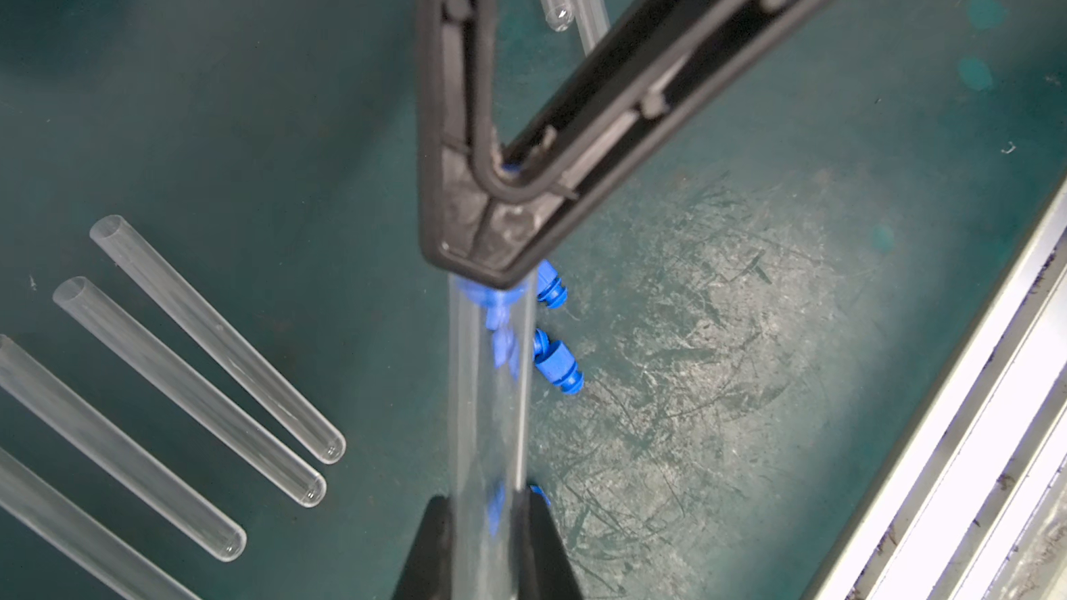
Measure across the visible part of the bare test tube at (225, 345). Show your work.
Actual size ~ 15.6 cm
Edge pixels: (99, 220), (339, 457)
Size in pixels = sqrt((339 - 99)**2 + (457 - 220)**2) = 337 px
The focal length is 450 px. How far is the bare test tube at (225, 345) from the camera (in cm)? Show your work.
Depth = focal length * actual size / size in pixels = 450 * 15.6 / 337 = 20.8 cm
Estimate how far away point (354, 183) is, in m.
0.21
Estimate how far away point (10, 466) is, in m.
0.21
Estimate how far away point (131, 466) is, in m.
0.21
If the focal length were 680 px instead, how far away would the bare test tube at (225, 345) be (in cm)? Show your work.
Depth = focal length * actual size / size in pixels = 680 * 15.6 / 337 = 31.5 cm
